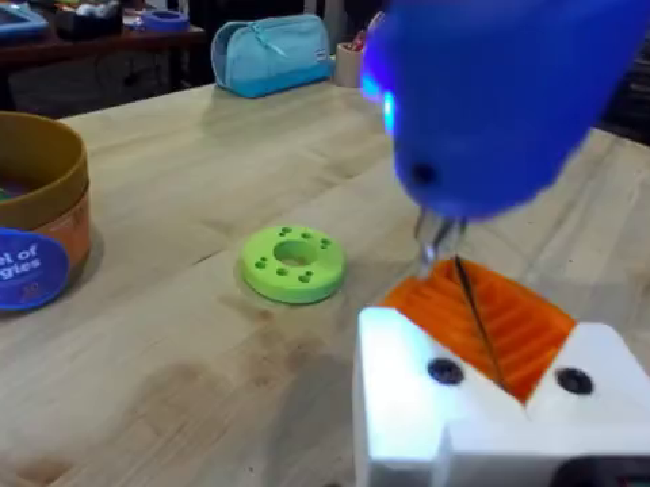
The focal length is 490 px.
**Question:** By what amount is the surface at [144, 391] deeper than the screwdriver at [504, 95] (cm)? No need to be exact.
**Answer:** 24

**Question:** By what amount is the surface at [299, 52] deeper than the surface at [2, 179] (cm)? No need to be exact.
**Answer:** 41

**Question:** By what amount is the surface at [339, 213] deeper than the surface at [496, 68] (cm)? No need to be exact.
**Answer:** 45

**Question:** By what amount is the surface at [527, 279] deeper than the surface at [64, 456] (cm)? No need to be exact.
**Answer:** 20

**Question:** If you stretched a string from the surface at [2, 179] straight to the screwdriver at [504, 95], how long would it be (cm)? No need to be exact.
**Answer:** 44

**Question:** I want to know how far the surface at [144, 391] is from the surface at [527, 279]. (in cm) No need to be exact.
**Answer:** 36

